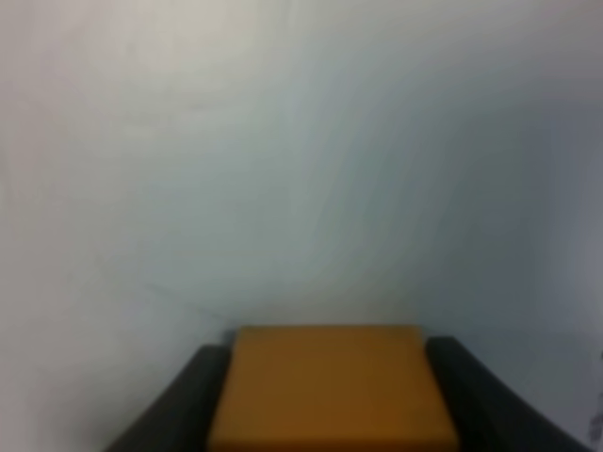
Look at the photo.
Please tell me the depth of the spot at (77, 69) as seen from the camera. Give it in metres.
About 0.116 m.
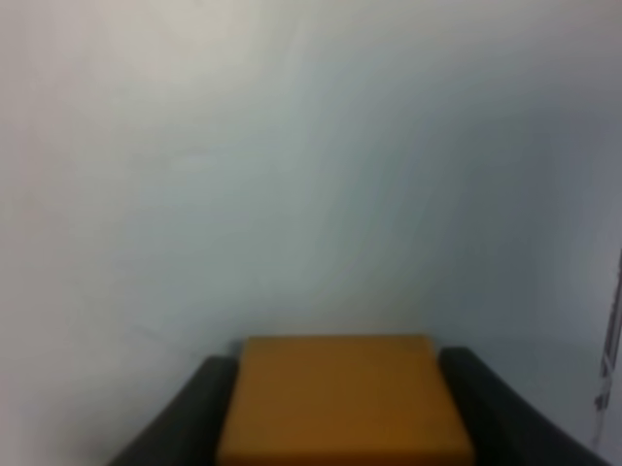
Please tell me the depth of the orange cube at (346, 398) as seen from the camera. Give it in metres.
About 0.113 m.
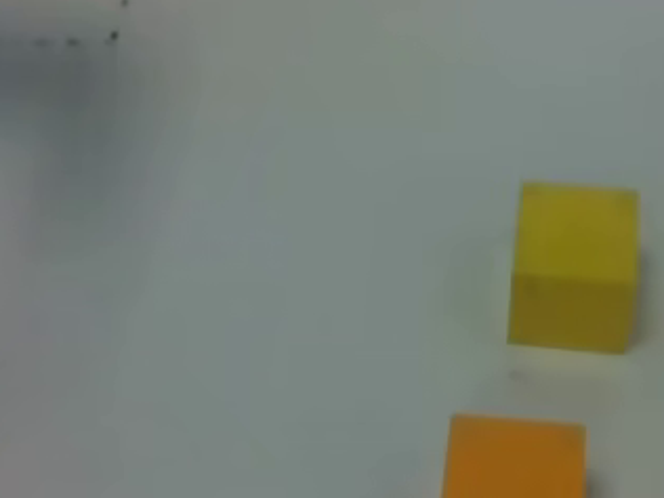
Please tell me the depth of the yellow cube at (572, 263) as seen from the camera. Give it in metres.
About 0.409 m.
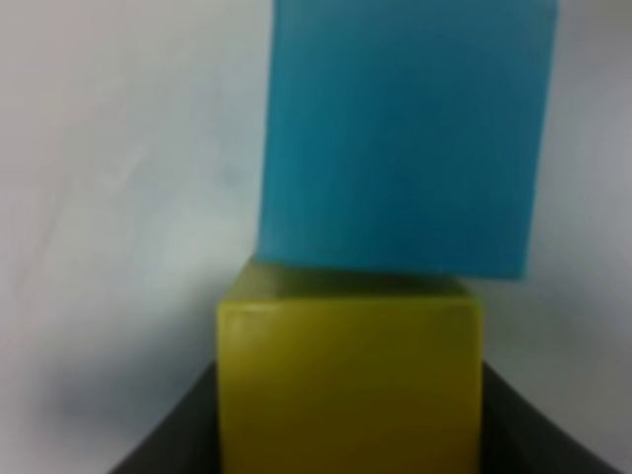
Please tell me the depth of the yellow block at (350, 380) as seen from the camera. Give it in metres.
About 0.098 m.
